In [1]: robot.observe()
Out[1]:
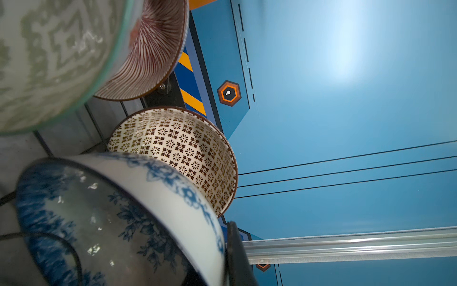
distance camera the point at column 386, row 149 Somewhere near 0.339 m.
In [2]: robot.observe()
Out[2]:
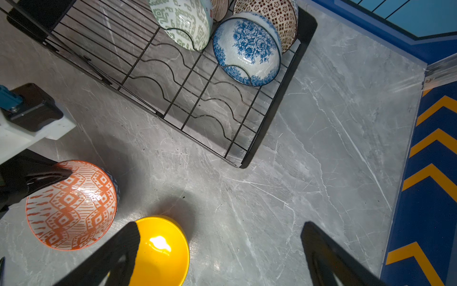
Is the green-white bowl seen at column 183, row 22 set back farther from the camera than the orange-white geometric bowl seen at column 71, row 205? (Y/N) Y
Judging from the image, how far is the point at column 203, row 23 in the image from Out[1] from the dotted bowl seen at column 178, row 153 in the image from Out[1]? About 0.216 m.
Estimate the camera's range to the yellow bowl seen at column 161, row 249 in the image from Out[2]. I'd say 0.269 m.
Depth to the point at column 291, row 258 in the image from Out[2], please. Maybe 0.302 m.
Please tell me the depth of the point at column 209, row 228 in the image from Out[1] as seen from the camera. Estimated at 0.068 m.
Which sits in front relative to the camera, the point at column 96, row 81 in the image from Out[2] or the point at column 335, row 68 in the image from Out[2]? That's the point at column 96, row 81 in the image from Out[2].
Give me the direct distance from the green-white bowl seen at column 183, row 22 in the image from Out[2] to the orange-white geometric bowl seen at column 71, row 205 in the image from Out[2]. roughly 0.351 m
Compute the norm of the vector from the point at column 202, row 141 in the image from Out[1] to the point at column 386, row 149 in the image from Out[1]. Approximately 0.410 m.
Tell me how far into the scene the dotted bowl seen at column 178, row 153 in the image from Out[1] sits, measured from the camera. Its depth is about 0.169 m.
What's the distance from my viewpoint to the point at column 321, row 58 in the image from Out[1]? About 0.275 m.
